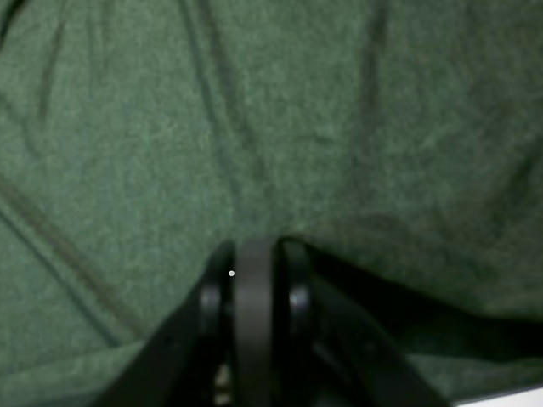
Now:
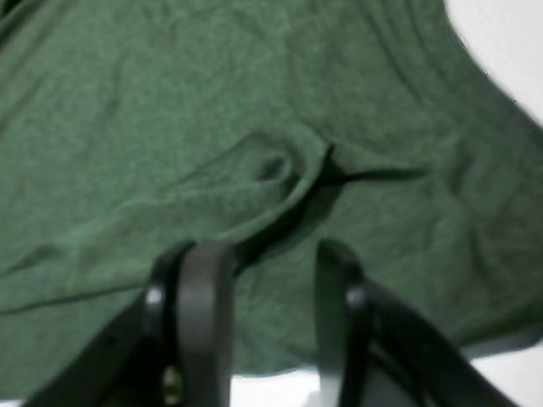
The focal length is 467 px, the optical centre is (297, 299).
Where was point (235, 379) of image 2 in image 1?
hidden
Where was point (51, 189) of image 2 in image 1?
[84, 134]
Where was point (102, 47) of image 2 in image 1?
out of view
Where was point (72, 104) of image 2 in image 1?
[101, 44]
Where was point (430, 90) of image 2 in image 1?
out of view
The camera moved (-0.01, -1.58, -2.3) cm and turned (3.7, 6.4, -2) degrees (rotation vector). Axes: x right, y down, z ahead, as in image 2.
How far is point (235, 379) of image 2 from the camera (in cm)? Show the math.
Match in image 1: hidden, so can't triangulate
Depth by eye ≈ 21.0 cm
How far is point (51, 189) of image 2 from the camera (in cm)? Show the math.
Match in image 1: (84, 134)
Lens distortion: small
With the camera's turn undone = (84, 134) rotated by (-3.7, -6.4, 2) degrees = (29, 150)
Disparity in y = 150 - 189 = -39 px
Pixels from centre = 150 - 299 = -149 px
Depth = (focal length * move down - pixels from centre * move ahead) / disparity = (467 * (-1.58) - (-149) * (-2.3)) / (-39) = (-737.86 - 342.7) / (-39) = -1080.56 / (-39) = 27.7 cm
